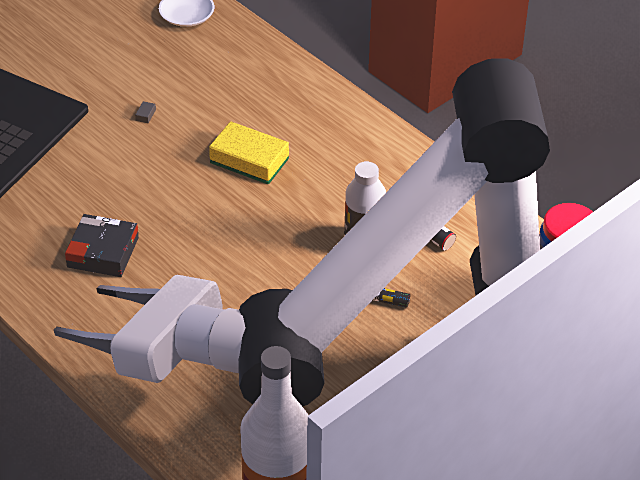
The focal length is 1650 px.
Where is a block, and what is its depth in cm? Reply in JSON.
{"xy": [145, 112], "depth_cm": 234.6}
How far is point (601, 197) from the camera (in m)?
3.38
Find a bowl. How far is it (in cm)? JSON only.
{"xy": [186, 11], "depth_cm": 252.2}
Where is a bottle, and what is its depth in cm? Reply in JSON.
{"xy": [275, 425], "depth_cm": 170.0}
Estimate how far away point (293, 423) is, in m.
1.71
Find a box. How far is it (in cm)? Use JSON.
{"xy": [102, 245], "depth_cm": 214.2}
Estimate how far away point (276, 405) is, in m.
1.69
